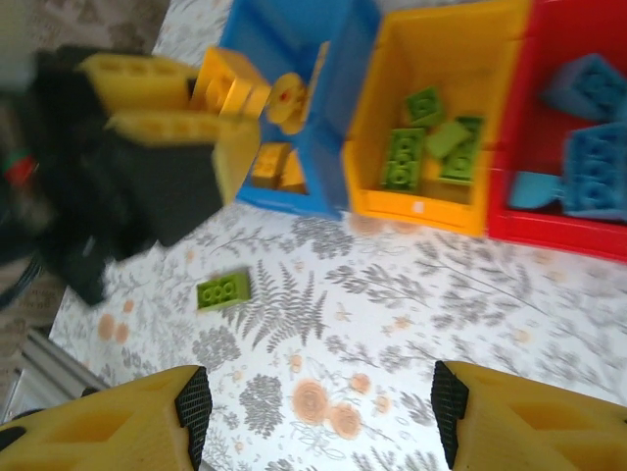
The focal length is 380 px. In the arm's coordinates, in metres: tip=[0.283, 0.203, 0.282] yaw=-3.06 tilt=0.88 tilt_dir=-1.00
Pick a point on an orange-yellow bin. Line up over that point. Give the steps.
Orange-yellow bin: at (421, 208)
Going straight down, the gripper lands at: (478, 363)
Error right in the picture ≈ -0.024 m
Error up in the picture ≈ 0.126 m
Picture right, in the arm's axes = (cos(yaw), sin(yaw)) = (cos(-3.06), sin(-3.06)) = (-0.997, -0.082)
Picture up, in the arm's axes = (-sin(yaw), cos(yaw)) = (0.082, -0.997)
Move = error right × picture right + error up × picture up = -0.024 × (-0.997, -0.082) + 0.126 × (0.082, -0.997) = (0.034, -0.124) m
Goal = tip + move = (0.283, 0.203) + (0.034, -0.124) = (0.317, 0.079) m
Distance to move = √(0.034² + (-0.124)²) = 0.129 m
Lined up before the move (within 0.02 m)? 0.129 ≥ 0.02, so no
